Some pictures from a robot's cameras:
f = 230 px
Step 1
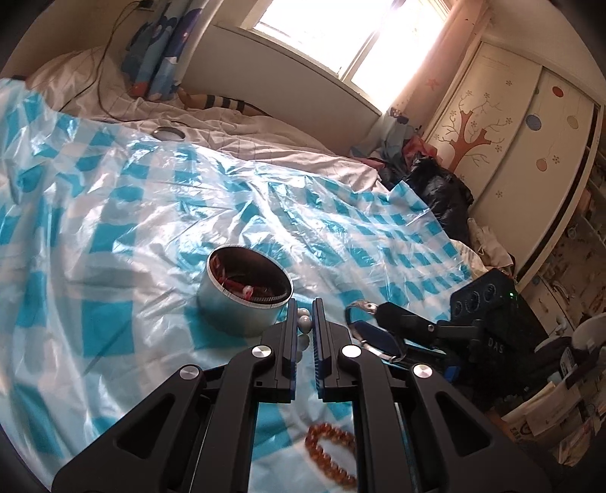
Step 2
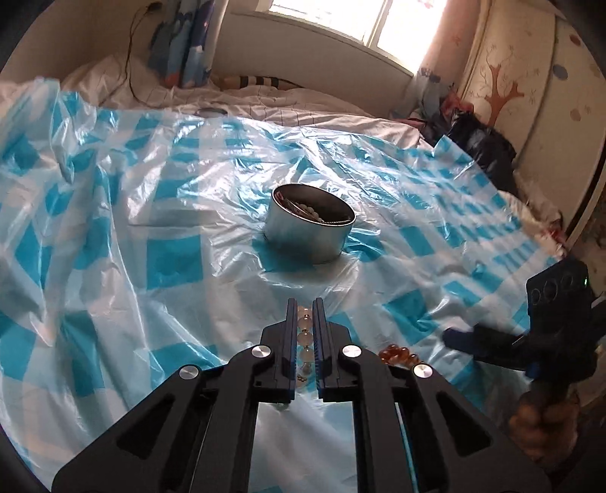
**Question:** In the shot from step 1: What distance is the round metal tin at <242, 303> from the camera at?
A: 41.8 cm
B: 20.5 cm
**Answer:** B

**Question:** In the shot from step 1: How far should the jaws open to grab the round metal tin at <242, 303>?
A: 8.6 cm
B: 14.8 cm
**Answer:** A

